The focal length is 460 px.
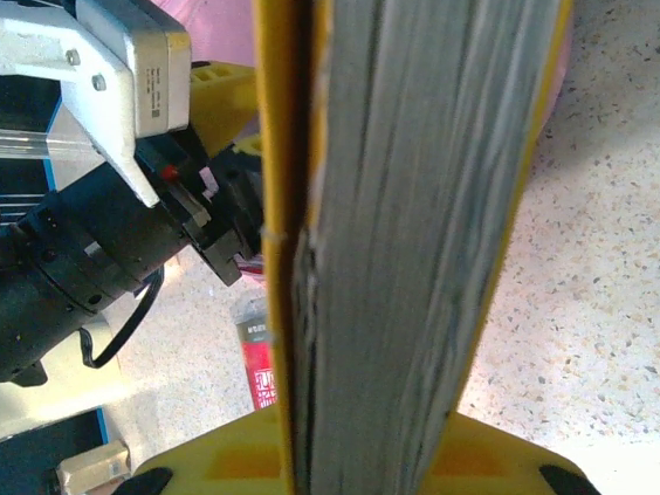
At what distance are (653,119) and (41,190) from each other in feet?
3.288

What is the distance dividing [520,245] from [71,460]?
70.4 cm

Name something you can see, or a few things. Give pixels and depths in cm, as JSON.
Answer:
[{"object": "book", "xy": [404, 196], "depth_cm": 4.8}]

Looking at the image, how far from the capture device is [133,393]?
25.97 inches

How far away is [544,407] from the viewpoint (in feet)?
0.752

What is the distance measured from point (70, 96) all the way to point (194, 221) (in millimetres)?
68

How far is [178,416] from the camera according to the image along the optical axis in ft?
1.817

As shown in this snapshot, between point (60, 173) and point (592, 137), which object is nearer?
point (592, 137)

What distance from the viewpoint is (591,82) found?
0.200m

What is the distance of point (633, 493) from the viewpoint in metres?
0.202

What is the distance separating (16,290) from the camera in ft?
0.660

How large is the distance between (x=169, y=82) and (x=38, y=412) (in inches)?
23.99

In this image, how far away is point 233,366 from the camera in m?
0.449

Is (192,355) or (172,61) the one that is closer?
(172,61)

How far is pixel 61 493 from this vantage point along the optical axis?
641 millimetres

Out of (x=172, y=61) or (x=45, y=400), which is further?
(x=45, y=400)

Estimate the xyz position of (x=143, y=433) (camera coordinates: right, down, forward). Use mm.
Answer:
(-261, 261, 647)

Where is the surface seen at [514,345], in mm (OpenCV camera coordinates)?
(98, 52, 238)
